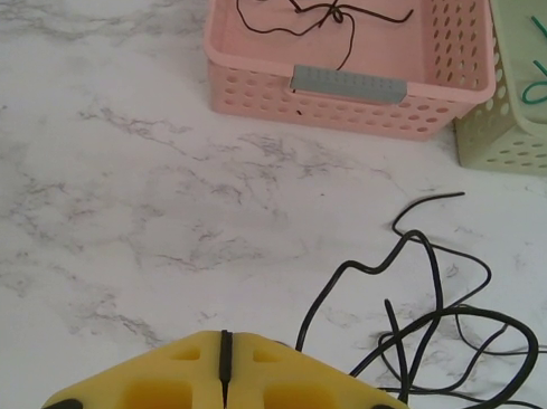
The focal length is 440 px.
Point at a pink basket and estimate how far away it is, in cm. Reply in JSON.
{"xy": [440, 51], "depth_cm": 38.2}
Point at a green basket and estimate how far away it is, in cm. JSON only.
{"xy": [507, 135], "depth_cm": 31.2}
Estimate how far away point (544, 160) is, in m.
0.342
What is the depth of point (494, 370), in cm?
32.0
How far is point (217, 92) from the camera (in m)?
0.346
